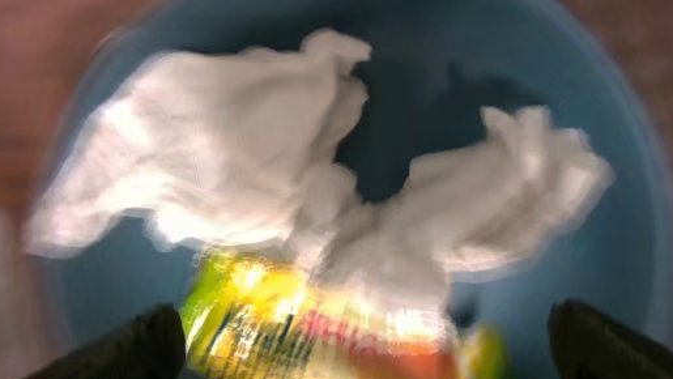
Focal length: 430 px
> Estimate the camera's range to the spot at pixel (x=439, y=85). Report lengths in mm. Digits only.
157
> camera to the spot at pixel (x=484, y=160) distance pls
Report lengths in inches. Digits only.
5.1
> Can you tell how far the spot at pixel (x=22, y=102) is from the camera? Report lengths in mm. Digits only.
197
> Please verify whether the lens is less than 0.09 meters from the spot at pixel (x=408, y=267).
No.
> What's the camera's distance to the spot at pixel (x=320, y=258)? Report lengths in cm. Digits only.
14.7
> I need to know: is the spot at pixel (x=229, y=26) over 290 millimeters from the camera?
No.
